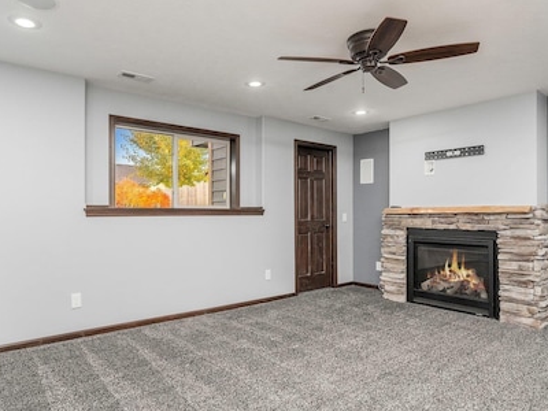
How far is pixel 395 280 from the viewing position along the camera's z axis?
5248 millimetres

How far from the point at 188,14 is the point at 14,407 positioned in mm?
2606

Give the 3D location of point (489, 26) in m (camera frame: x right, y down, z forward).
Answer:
(1.43, -1.19, 2.77)

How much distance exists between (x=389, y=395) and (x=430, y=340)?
4.28 ft

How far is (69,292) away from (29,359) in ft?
2.24

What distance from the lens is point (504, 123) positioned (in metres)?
4.48

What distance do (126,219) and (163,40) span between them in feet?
6.05

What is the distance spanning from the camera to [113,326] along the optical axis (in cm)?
375

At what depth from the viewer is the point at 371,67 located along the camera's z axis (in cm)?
278

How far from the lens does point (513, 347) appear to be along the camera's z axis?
3.50 meters

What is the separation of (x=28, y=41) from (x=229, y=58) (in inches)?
58.8

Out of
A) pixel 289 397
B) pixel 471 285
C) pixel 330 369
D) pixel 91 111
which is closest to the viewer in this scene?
pixel 289 397

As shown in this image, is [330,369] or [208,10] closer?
[208,10]

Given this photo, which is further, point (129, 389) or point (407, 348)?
point (407, 348)

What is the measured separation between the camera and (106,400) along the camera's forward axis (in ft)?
7.66

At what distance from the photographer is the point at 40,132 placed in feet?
11.0

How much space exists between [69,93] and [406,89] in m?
3.25

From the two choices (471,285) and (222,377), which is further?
(471,285)

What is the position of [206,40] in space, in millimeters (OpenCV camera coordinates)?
(-505, -1207, 2891)

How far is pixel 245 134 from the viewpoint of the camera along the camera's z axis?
16.8ft

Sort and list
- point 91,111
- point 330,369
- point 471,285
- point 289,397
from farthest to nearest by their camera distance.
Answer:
point 471,285
point 91,111
point 330,369
point 289,397

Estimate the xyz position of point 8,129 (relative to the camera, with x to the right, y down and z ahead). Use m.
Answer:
(-2.22, -0.64, 3.19)

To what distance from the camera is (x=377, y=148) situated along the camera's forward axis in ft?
20.2
